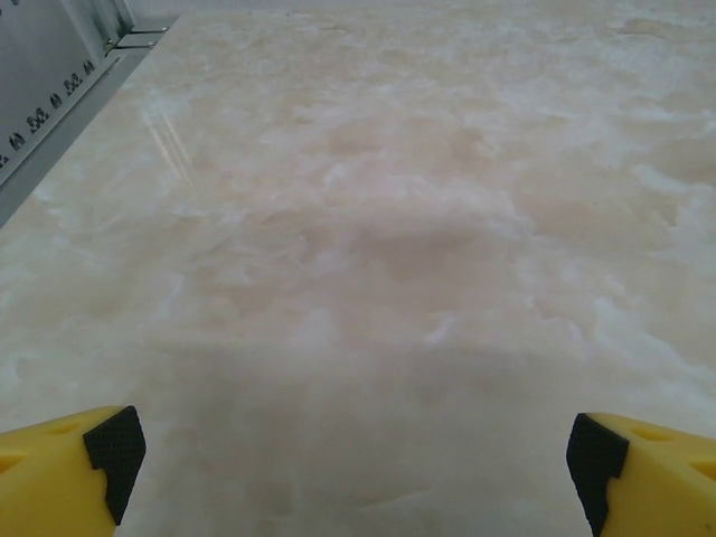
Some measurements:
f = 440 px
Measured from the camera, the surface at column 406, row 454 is 0.143 metres away.
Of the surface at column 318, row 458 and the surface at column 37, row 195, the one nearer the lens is the surface at column 318, row 458.
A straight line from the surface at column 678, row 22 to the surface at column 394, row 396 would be 0.334 metres long.
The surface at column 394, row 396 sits 0.156 metres from the camera.
